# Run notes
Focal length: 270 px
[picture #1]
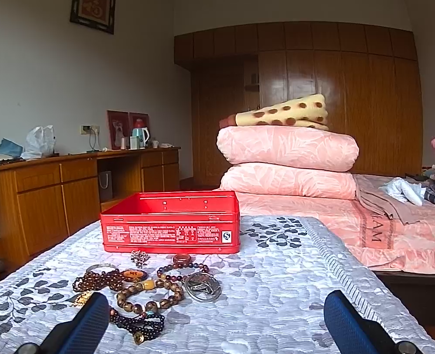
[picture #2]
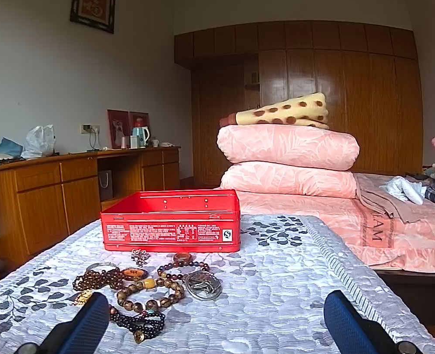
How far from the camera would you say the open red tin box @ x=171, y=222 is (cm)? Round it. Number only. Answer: 43
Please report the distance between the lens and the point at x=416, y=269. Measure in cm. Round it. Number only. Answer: 76
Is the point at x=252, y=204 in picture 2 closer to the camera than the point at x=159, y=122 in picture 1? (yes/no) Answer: yes
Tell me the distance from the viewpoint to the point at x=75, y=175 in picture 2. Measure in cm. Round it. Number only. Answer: 181
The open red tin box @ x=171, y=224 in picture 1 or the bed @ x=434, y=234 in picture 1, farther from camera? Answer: bed
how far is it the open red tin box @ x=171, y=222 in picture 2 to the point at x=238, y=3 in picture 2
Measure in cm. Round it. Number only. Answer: 426
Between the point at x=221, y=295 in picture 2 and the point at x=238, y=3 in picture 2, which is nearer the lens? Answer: point at x=221, y=295 in picture 2
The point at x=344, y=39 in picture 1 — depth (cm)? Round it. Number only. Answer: 314
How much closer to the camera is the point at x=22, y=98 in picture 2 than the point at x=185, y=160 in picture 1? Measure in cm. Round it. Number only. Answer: 275
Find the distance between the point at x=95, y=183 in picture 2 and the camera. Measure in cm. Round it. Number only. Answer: 200
